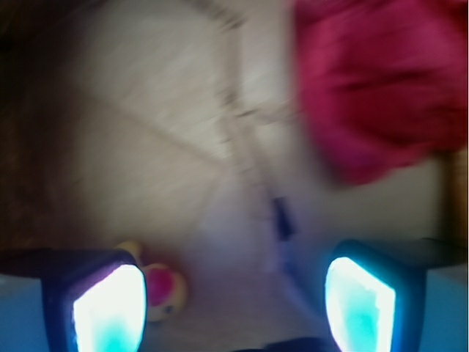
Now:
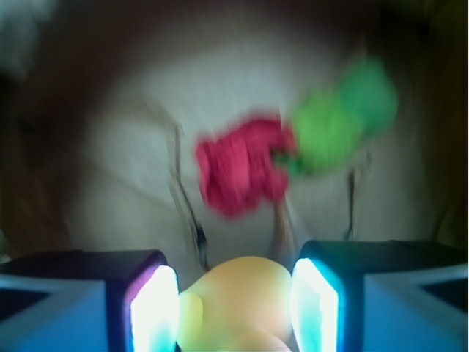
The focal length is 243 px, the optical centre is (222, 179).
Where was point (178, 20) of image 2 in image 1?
out of view
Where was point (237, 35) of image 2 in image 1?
out of view
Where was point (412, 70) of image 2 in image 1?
out of view
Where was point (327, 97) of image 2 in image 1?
out of view
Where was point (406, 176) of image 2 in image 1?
out of view
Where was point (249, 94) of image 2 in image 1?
out of view
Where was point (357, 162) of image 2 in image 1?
out of view
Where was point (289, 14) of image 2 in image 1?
out of view
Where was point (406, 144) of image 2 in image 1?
out of view
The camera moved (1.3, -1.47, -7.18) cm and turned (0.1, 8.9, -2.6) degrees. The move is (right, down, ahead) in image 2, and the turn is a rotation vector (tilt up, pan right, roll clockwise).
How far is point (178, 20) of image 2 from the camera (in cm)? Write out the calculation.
Match in image 1: out of view, so can't triangulate
Estimated depth ≈ 13.6 cm
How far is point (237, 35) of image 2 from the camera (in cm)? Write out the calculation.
Match in image 1: out of view, so can't triangulate
Estimated depth ≈ 14.1 cm
